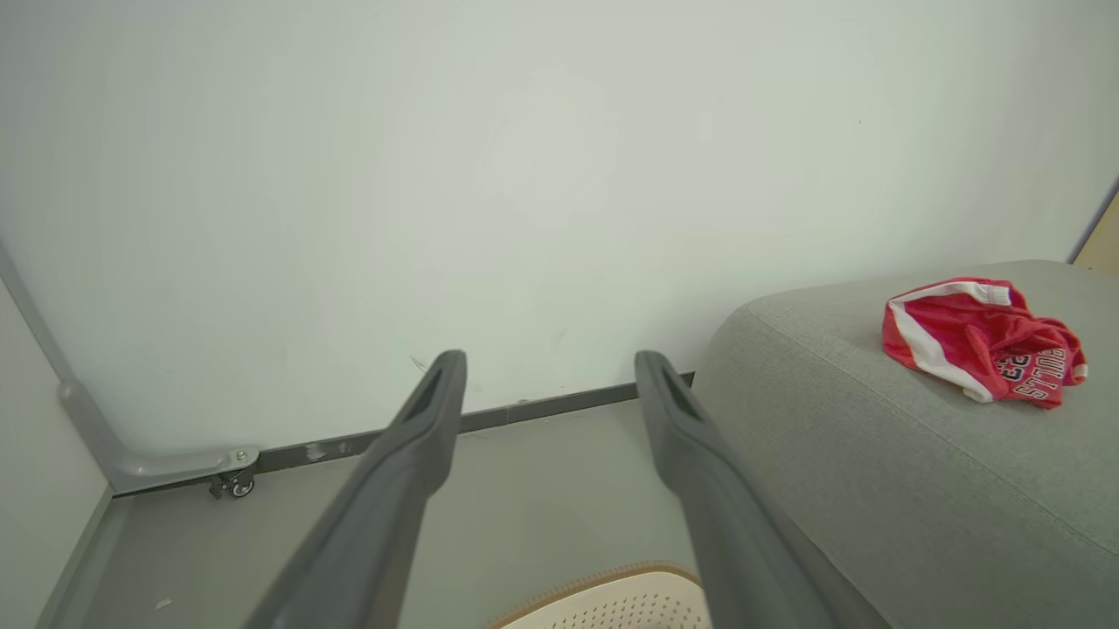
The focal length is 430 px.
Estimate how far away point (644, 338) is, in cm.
91.3
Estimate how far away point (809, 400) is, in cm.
55.9
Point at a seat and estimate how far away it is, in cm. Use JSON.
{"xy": [873, 489], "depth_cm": 48.2}
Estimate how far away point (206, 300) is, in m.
0.601
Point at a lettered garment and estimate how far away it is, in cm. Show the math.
Location: (983, 341)
Opposite edges: (979, 401), (992, 279)
Span in pixels = √((992 − 979)² + (401 − 279)²) = 123 px
Physical span ≈ 13.2 cm
Depth = focal length × physical span ÷ span in pixels = 430 × 13.2 ÷ 123 = 46.1 cm
